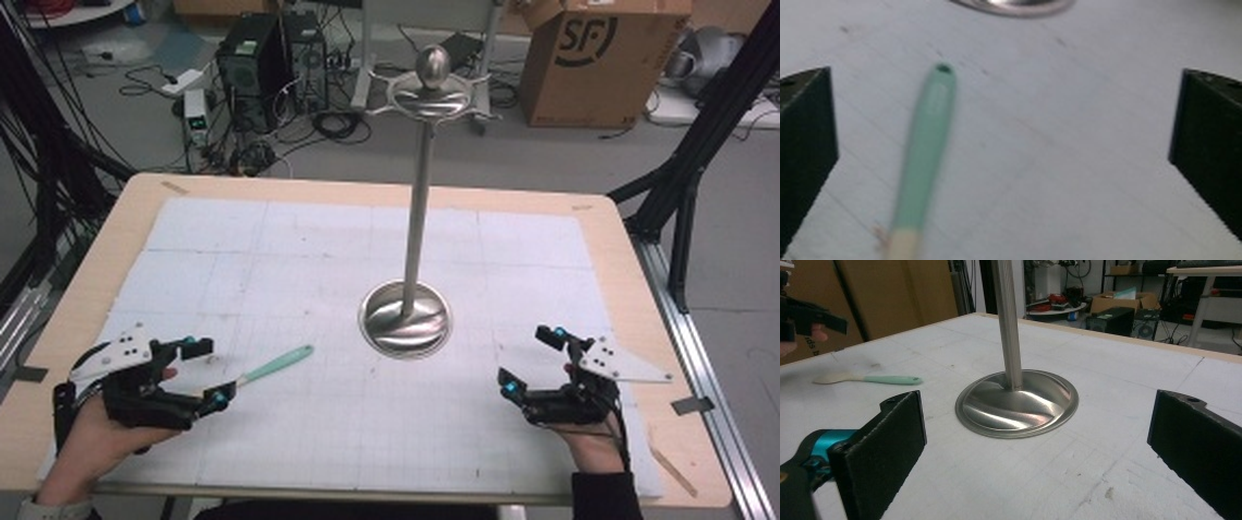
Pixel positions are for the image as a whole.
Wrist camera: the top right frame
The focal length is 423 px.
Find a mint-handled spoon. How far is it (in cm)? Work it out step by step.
Position in the image: (924, 158)
Opposite edges: (901, 180), (931, 187)
Size in the image = √((931 - 901)² + (187 - 180)²) = 31 px
True size ≈ 1.3 cm
Distance = focal length · true size / size in the image = 423 · 1.3 / 31 = 17.7 cm
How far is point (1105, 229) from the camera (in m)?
0.185
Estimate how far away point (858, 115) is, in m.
0.207
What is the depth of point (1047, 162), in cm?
20.9
